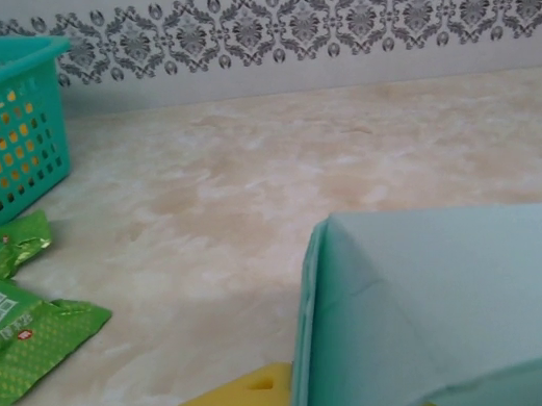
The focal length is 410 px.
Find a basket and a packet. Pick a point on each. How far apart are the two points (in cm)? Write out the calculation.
Basket: at (23, 147), depth ≈ 30.4 cm
Packet: at (11, 244), depth ≈ 26.5 cm
Offset across the image ≈ 7.5 cm
Depth offset = 30.4 - 26.5 = 3.9 cm
Straight-line distance = √(offset across the image² + depth offset²) = √(7.5² + 3.9²) = 8.5 cm
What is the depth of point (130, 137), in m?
0.41
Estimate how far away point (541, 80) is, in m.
0.44
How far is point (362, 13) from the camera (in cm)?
42.3
